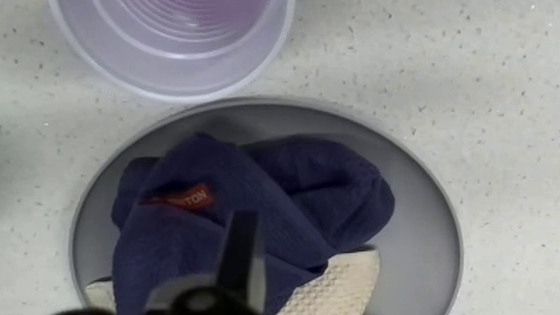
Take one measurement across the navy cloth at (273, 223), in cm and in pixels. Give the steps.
Real size ≈ 16.0 cm
Opposite edges: (121, 230), (388, 218)
Size in pixels = √((388 − 121)² + (230 − 218)²) = 267 px
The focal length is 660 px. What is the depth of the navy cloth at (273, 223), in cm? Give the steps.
Depth = focal length × real size ÷ size in pixels = 660 × 16.0 ÷ 267 = 39.6 cm
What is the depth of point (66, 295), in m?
0.480
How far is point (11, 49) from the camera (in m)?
0.382
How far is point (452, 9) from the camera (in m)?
0.377
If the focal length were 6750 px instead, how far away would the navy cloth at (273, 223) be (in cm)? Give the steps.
Depth = focal length × real size ÷ size in pixels = 6750 × 16.0 ÷ 267 = 404.5 cm
